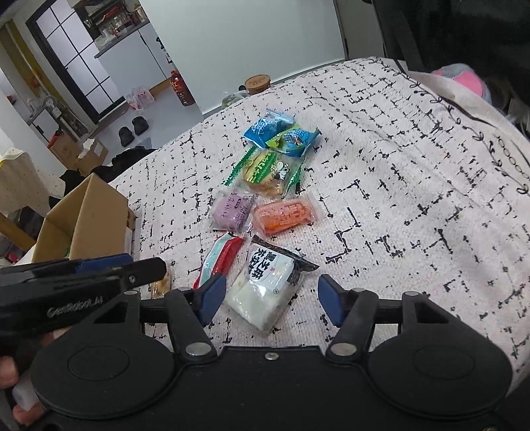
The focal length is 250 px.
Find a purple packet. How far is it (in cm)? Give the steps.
Location: (232, 207)
Endpoints: (230, 231), (235, 191)
Span in pixels = sqrt((235 - 230)^2 + (231 - 191)^2) = 40 px
Physical span: about 4.3 cm
Distance = focal length * physical span / span in pixels = 250 * 4.3 / 40 = 26.9 cm
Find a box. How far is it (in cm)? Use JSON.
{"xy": [87, 223], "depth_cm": 23.9}
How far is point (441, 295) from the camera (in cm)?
15.2
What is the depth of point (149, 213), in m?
0.339
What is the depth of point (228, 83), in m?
1.215
